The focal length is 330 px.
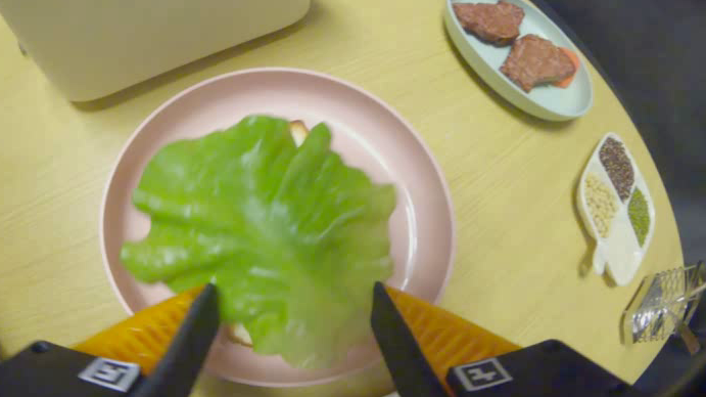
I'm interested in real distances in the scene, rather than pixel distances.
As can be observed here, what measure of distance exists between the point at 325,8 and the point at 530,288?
1.119 ft

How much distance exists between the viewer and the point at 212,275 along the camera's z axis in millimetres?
146

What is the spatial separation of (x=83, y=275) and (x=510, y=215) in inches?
12.50

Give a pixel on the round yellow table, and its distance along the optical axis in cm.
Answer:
(21, 159), 15.8 cm

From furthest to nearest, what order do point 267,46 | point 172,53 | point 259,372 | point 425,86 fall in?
1. point 425,86
2. point 267,46
3. point 172,53
4. point 259,372

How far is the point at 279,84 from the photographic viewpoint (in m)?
0.196

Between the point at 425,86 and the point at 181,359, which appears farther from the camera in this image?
the point at 425,86

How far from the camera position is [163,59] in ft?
0.596

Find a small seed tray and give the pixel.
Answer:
(616, 203)

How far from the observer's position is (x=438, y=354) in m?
0.095

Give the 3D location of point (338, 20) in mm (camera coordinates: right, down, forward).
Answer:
(-8, -185, 267)

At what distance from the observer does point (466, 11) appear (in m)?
0.288

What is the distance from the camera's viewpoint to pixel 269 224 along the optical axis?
144 mm

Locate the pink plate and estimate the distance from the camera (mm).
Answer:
(406, 159), 212 mm

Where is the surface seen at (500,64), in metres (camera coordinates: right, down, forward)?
(0.155, -0.148, 0.293)

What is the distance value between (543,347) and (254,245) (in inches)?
4.85

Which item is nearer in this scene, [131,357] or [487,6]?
[131,357]

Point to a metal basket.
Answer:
(666,301)

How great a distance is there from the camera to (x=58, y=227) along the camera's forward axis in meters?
0.160

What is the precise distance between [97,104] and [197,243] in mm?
160

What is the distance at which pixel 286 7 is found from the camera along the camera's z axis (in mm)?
205
